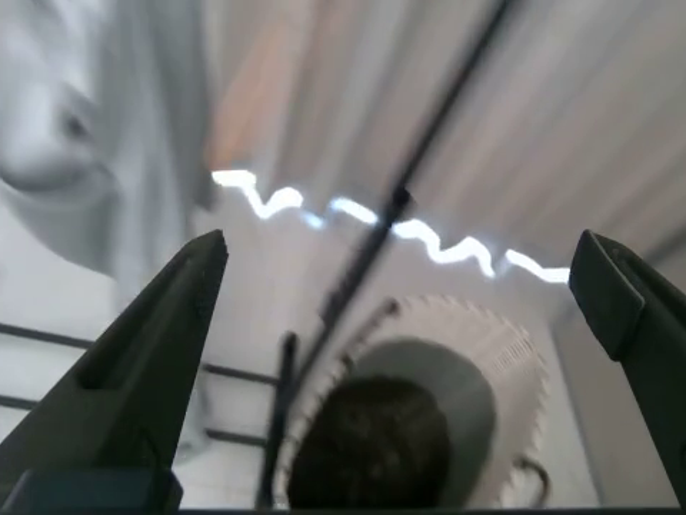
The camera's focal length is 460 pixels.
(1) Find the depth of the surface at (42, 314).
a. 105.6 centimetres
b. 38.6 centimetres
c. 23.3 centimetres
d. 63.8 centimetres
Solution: a
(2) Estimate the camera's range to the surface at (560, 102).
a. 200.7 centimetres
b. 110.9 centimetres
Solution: b
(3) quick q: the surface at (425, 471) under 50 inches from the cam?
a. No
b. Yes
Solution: b
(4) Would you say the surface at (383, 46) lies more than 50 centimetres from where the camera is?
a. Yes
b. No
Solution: a
